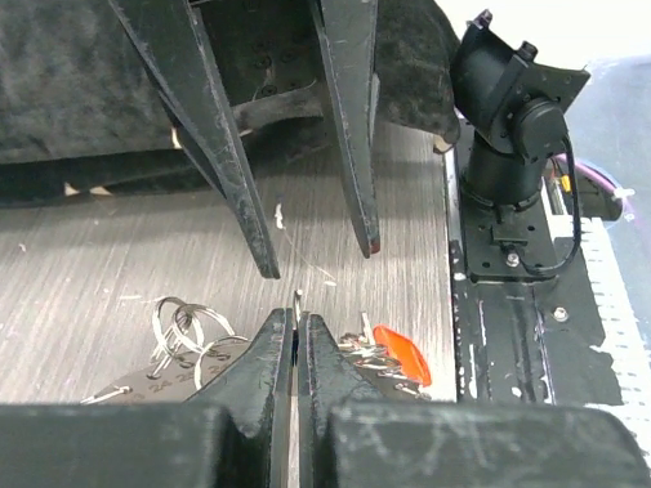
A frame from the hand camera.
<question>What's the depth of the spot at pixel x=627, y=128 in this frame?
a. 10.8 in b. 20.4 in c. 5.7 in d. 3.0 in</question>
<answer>b. 20.4 in</answer>
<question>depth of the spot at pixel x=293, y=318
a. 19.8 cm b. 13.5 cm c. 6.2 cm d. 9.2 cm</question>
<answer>b. 13.5 cm</answer>
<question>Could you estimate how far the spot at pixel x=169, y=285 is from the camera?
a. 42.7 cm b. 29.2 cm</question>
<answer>a. 42.7 cm</answer>
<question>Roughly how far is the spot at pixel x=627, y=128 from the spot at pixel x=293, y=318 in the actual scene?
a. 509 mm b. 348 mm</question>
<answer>a. 509 mm</answer>
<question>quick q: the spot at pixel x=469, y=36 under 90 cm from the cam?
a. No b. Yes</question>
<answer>b. Yes</answer>
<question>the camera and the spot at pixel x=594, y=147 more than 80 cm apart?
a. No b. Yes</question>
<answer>a. No</answer>
